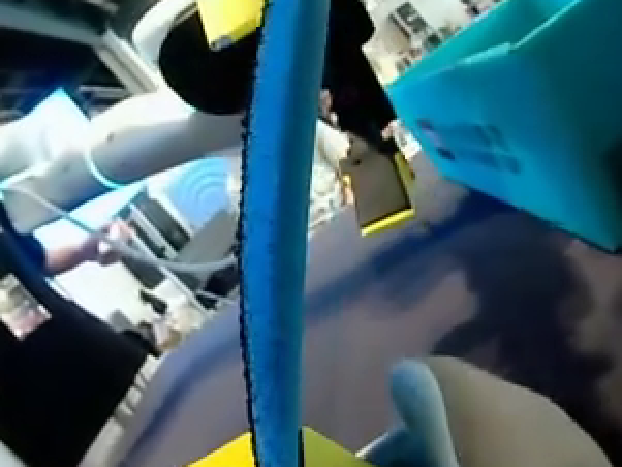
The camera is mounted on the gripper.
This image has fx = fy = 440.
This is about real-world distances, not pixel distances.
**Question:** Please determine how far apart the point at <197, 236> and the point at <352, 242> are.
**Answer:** Around 239.9 cm.

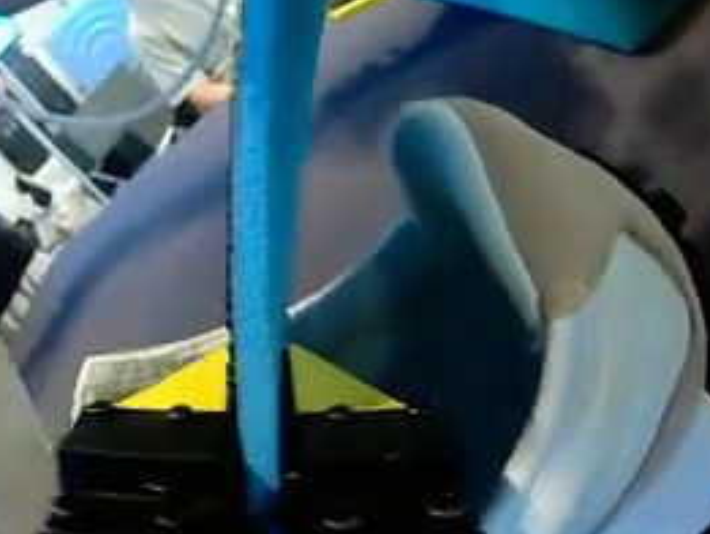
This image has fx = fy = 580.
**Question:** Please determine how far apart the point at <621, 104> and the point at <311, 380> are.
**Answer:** Around 21.8 cm.

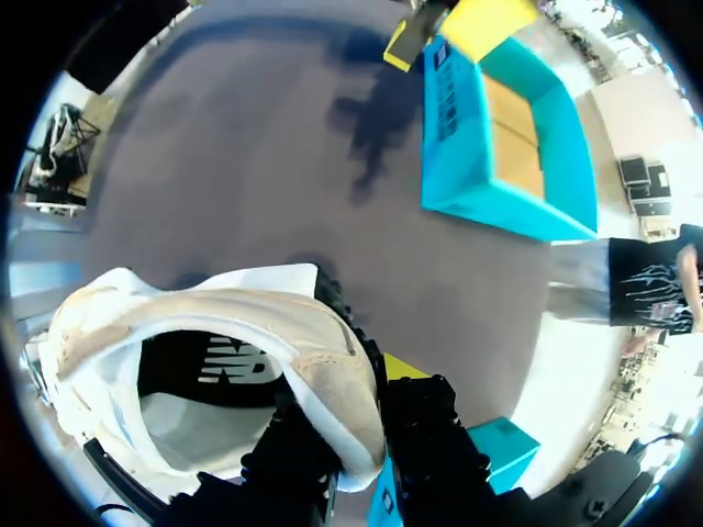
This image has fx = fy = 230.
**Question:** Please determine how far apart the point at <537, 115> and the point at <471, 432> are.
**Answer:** Around 71.9 cm.

